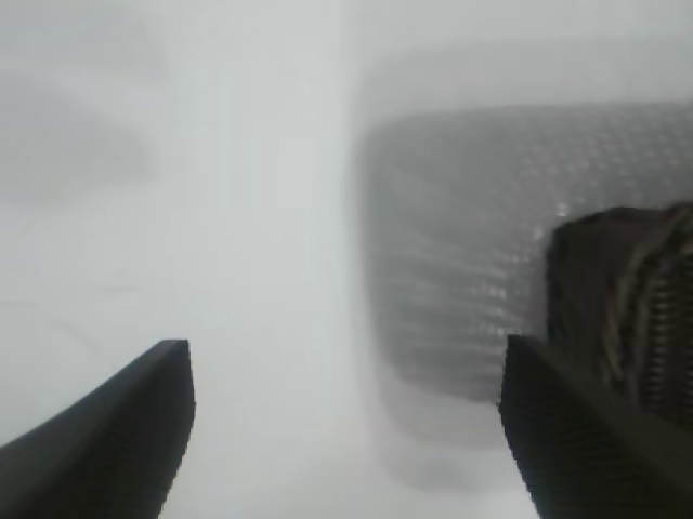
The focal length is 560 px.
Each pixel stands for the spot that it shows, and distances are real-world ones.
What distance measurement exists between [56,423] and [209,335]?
0.21 metres

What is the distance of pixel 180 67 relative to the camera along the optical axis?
0.27 meters

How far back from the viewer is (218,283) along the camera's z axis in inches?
11.23

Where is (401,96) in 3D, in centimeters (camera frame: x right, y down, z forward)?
(2.4, -7.4, 27.9)

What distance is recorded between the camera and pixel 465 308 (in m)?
0.30

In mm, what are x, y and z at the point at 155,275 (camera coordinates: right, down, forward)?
(-99, 15, 281)

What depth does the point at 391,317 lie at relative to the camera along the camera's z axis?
300 mm

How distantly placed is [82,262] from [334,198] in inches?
5.01

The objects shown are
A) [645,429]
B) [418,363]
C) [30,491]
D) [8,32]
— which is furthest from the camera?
[418,363]

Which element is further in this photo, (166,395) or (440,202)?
(440,202)

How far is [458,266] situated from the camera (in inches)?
11.76

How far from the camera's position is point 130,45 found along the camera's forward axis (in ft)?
0.85

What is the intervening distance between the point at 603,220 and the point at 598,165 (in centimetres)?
3.0

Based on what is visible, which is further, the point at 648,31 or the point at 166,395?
the point at 648,31

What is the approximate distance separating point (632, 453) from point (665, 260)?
0.25 metres

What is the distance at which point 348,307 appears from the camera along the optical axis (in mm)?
296

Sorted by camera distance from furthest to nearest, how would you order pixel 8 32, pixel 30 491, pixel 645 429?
pixel 8 32
pixel 645 429
pixel 30 491

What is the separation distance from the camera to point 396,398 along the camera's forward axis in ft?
1.01

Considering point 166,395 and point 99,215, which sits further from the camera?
point 99,215

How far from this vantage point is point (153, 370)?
99 millimetres

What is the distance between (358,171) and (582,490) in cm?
20.9

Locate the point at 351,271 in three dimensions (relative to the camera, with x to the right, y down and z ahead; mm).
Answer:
(-1, 14, 293)

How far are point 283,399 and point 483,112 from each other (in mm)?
184
